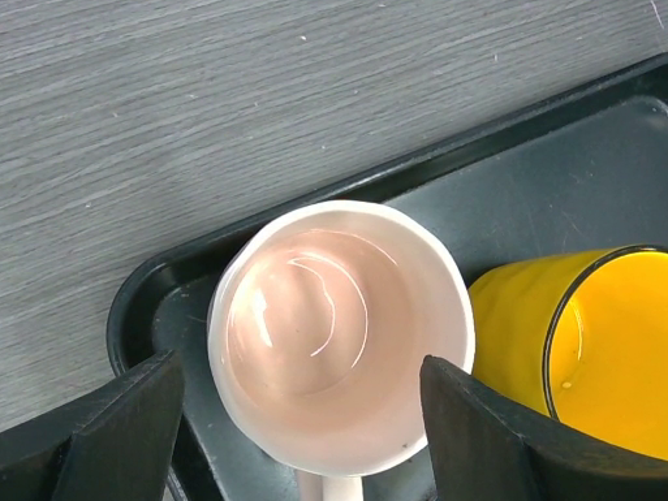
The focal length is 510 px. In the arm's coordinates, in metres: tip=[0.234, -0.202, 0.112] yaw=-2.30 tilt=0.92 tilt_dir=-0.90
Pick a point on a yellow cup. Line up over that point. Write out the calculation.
Yellow cup: at (603, 338)
Spot straight below the gripper: (259, 345)
Error right in the picture: about 0.167 m
Error up in the picture: about 0.003 m
Picture right, in the arm's axes = (cos(yaw), sin(yaw)) = (cos(-2.30), sin(-2.30)) = (-0.666, -0.746)
Picture up, in the arm's axes = (-sin(yaw), cos(yaw)) = (0.746, -0.666)
Move = error right * picture right + error up * picture up = 0.167 * (-0.666, -0.746) + 0.003 * (0.746, -0.666) = (-0.109, -0.127) m
Target = tip + move = (0.234, -0.202) + (-0.109, -0.127) = (0.125, -0.329) m
Distance to move = sqrt((-0.109)^2 + (-0.127)^2) = 0.167 m
Lined up already (within 0.02 m)? 0.167 >= 0.02, so no
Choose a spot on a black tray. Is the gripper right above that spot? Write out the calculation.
Black tray: at (612, 163)
Spot straight below the gripper: (259, 345)
Error right in the picture: about 0.195 m
Error up in the picture: about 0.099 m
Picture right, in the arm's axes = (cos(yaw), sin(yaw)) = (cos(-2.30), sin(-2.30)) = (-0.666, -0.746)
Picture up, in the arm's axes = (-sin(yaw), cos(yaw)) = (0.746, -0.666)
Move = error right * picture right + error up * picture up = 0.195 * (-0.666, -0.746) + 0.099 * (0.746, -0.666) = (-0.056, -0.211) m
Target = tip + move = (0.234, -0.202) + (-0.056, -0.211) = (0.178, -0.413) m
Distance to move = sqrt((-0.056)^2 + (-0.211)^2) = 0.218 m
Lined up (within 0.02 m)? 0.218 >= 0.02, so no
